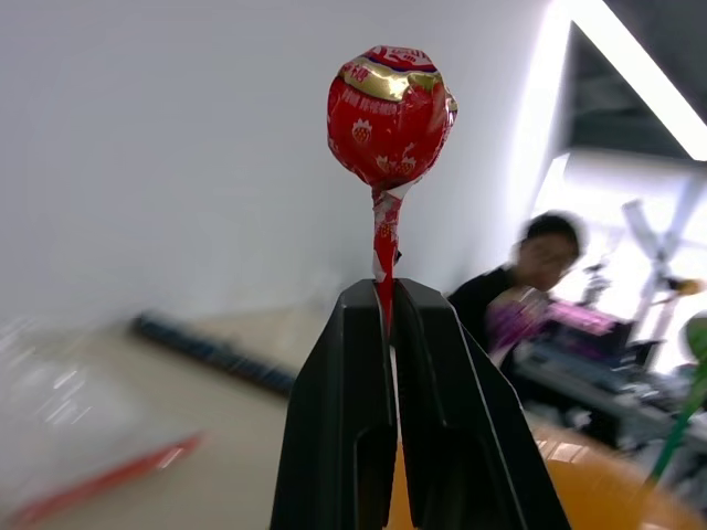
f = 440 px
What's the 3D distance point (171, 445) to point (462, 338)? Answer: roughly 0.375 metres
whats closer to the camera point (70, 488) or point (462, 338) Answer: point (462, 338)
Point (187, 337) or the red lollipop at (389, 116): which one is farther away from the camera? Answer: point (187, 337)
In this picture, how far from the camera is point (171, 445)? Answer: roughly 0.371 metres
